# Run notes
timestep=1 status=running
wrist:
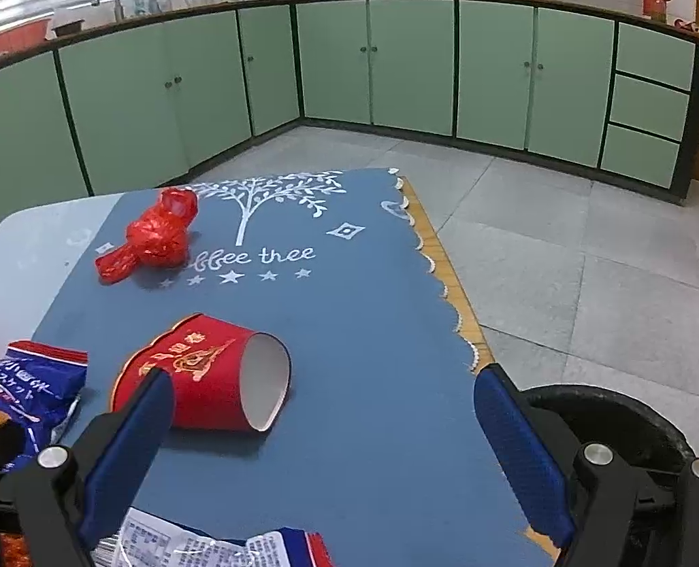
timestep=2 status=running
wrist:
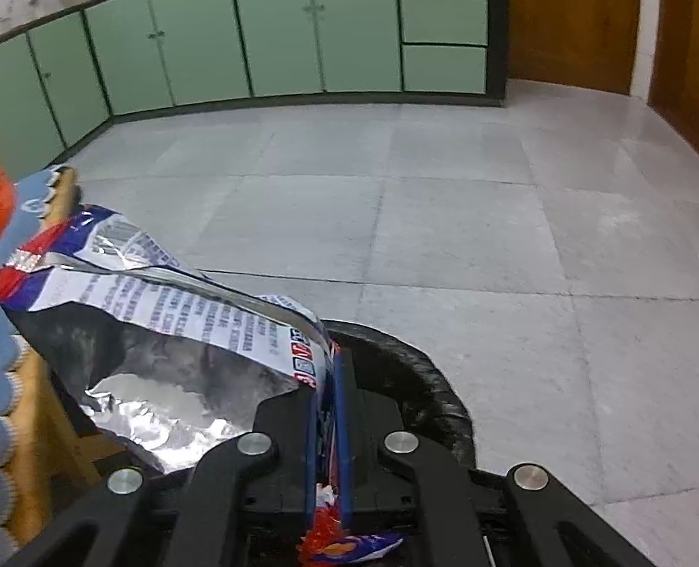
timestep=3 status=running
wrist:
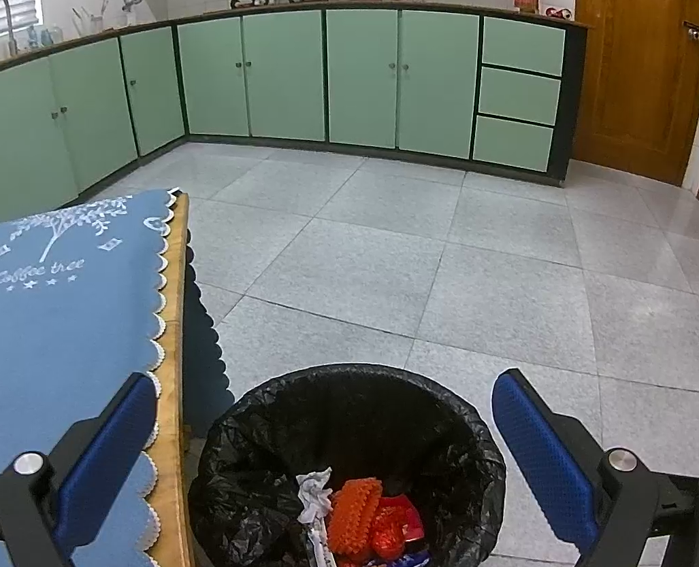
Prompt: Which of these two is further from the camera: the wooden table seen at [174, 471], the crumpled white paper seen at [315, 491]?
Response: the crumpled white paper

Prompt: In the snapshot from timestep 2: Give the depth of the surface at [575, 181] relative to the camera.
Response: 1.25 meters

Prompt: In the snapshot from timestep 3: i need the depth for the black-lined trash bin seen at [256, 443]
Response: 0.50 meters

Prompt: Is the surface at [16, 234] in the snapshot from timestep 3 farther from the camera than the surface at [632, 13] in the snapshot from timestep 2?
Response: no

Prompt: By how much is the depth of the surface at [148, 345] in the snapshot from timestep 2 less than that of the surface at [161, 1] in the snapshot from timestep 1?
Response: 1.66 meters

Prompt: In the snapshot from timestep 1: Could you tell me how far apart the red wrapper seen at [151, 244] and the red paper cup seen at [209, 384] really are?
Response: 0.17 meters

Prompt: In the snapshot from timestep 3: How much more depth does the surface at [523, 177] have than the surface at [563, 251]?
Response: 0.47 meters

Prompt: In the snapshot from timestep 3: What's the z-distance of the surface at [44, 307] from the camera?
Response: 0.34 meters

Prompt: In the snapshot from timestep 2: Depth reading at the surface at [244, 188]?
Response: 1.35 meters

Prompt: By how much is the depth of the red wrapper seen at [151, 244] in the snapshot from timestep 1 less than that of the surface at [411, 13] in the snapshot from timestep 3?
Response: 1.25 meters

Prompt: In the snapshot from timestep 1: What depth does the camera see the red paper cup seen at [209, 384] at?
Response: 0.19 meters

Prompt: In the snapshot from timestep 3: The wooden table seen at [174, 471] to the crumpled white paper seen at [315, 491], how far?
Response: 0.40 meters

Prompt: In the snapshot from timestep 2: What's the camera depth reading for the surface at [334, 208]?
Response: 1.22 meters

